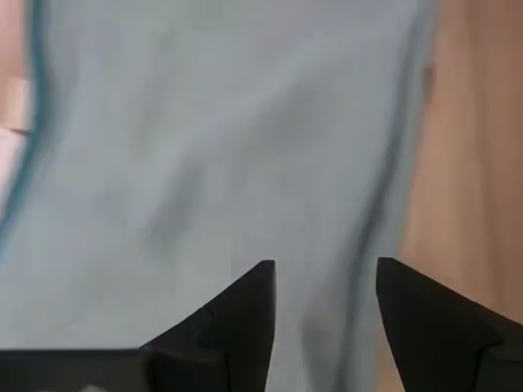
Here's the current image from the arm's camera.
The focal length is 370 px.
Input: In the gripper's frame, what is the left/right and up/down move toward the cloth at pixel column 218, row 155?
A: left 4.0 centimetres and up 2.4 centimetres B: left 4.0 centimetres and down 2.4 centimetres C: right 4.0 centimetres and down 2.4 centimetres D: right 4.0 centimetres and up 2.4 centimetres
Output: A
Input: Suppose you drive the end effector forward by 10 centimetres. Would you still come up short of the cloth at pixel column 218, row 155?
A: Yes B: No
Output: B
